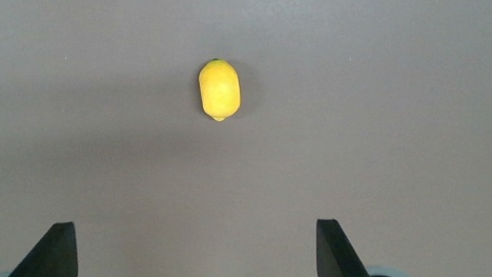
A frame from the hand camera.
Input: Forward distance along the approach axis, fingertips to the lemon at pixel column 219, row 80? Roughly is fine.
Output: Roughly 42 cm.
